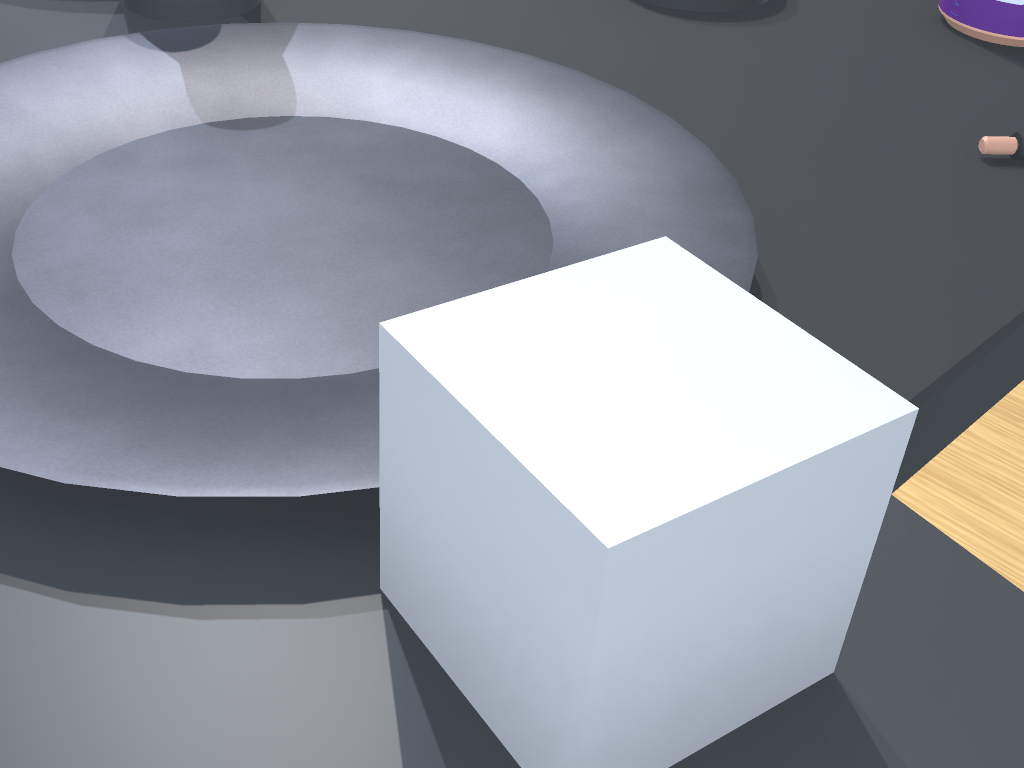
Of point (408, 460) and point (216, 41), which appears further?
point (216, 41)

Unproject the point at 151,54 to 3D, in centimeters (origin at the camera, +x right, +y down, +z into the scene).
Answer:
(-11.1, -10.2, 37.6)

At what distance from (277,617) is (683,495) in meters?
0.087

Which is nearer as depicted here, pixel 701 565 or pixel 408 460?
pixel 701 565

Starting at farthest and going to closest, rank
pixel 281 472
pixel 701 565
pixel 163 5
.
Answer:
1. pixel 163 5
2. pixel 281 472
3. pixel 701 565

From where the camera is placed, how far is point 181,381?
25.4 centimetres

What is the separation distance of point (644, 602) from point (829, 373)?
47mm

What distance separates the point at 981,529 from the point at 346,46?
3.126 feet

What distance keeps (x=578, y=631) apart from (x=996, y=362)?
0.188 m

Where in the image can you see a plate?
(293,233)

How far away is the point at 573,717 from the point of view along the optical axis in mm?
169

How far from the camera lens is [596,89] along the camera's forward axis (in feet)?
1.220

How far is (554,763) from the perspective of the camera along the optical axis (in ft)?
0.585

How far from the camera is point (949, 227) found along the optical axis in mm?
344

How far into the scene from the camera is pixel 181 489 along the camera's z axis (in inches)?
8.42

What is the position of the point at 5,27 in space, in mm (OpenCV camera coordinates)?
(-175, -123, 421)

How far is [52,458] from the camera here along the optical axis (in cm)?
21.9

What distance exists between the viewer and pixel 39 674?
0.198m
